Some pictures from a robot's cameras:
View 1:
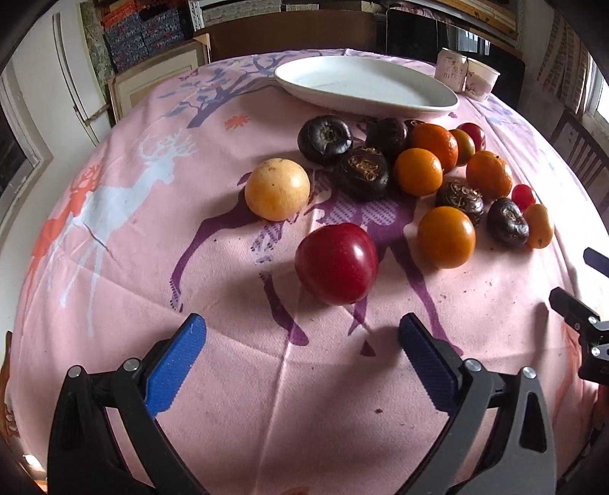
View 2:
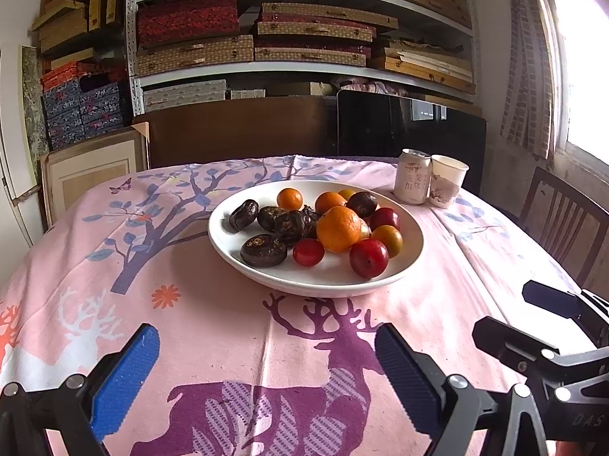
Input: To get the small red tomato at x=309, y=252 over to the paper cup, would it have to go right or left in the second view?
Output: Right.
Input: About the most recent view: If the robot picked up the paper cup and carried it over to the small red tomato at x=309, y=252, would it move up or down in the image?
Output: Down.
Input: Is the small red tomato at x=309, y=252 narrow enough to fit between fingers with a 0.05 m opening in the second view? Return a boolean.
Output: True
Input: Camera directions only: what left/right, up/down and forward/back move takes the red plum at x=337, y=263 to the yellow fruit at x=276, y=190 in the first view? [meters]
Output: Left: 0.03 m, then up: 0.04 m, then forward: 0.04 m.
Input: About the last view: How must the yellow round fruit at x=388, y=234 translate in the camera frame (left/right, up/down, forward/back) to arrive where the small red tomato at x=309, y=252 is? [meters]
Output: Left: 0.09 m, then down: 0.02 m, then forward: 0.00 m.
